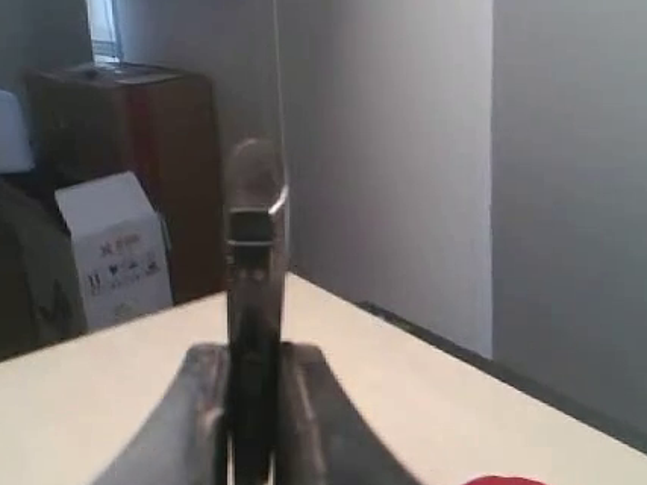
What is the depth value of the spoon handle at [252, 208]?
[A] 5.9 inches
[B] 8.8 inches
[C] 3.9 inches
C
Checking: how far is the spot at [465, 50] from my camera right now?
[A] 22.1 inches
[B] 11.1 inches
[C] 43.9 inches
C
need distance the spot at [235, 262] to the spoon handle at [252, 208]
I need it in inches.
0.3 inches
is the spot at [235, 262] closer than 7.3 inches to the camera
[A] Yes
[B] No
A
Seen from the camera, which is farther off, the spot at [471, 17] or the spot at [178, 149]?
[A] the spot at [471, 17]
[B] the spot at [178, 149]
B
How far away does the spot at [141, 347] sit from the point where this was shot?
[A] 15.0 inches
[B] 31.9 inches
B
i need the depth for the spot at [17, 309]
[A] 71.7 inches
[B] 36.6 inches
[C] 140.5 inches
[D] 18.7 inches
A
